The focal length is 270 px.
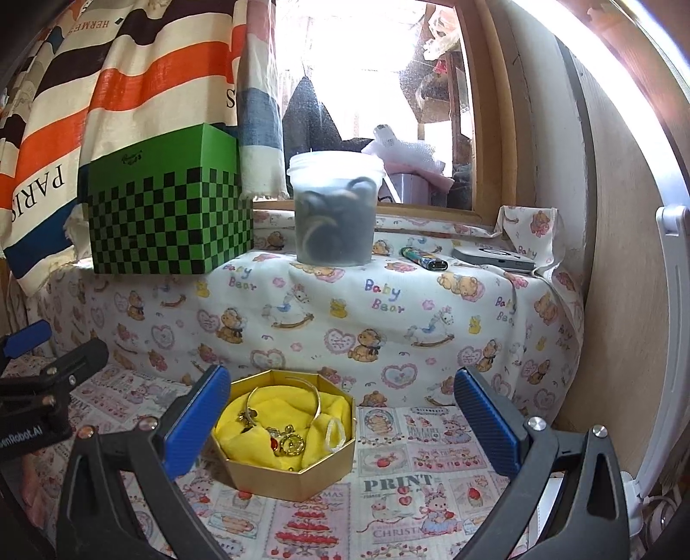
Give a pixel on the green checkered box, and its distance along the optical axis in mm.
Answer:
[167,206], 184 mm

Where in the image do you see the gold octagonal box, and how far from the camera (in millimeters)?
(287, 434), 190 millimeters

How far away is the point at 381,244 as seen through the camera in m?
0.318

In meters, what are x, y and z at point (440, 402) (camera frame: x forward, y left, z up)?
(0.263, -0.110, -0.126)

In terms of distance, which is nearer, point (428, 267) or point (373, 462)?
point (373, 462)

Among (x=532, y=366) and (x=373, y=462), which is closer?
(x=373, y=462)

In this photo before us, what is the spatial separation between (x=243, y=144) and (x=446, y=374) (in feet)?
1.029

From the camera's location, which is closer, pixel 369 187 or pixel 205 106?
pixel 369 187

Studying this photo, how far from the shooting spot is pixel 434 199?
1.372 feet

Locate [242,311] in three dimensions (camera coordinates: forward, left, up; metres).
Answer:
(0.235, 0.094, -0.019)

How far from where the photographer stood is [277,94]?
0.758 feet

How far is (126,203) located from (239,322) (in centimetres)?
16.9

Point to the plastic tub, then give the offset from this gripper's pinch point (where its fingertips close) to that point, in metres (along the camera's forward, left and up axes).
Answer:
[334,210], offset (0.095, 0.009, 0.107)

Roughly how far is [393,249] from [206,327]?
0.232 m

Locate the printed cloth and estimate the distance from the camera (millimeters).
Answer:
(387, 508), 136 millimeters

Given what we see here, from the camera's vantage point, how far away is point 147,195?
17.9 cm

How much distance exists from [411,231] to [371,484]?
0.286m

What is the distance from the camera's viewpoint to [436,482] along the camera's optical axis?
0.155 m

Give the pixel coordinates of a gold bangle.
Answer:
(318, 409)

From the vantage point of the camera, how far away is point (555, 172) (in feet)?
0.806

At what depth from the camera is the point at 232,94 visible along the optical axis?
0.902 feet

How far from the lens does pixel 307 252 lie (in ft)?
0.797
